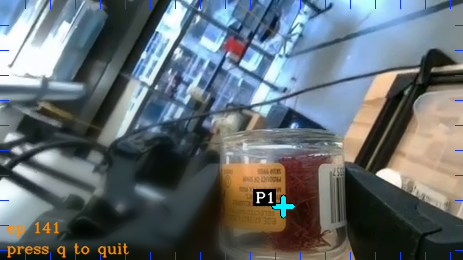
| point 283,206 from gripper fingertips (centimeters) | 2.9 |
